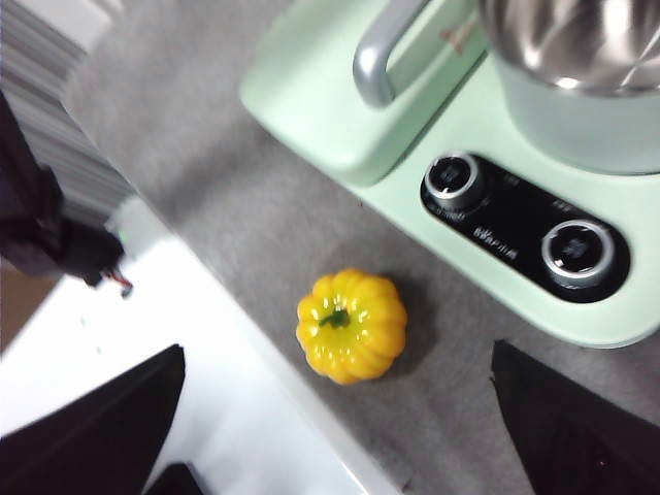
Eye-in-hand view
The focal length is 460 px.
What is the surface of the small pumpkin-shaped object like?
Glossy, with rounded ribs
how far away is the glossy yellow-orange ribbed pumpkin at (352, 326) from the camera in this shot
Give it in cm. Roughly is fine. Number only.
32
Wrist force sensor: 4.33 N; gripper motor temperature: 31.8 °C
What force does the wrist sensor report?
The wrist sensor reports a force of 4.33 N.
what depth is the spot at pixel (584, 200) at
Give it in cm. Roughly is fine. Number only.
27
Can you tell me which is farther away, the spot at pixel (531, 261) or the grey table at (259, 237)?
grey table at (259, 237)
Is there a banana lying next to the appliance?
No, there is no banana next to the appliance.
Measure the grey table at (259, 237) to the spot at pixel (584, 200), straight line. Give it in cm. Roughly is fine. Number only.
28
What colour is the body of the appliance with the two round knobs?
The appliance's body is pale mint green.
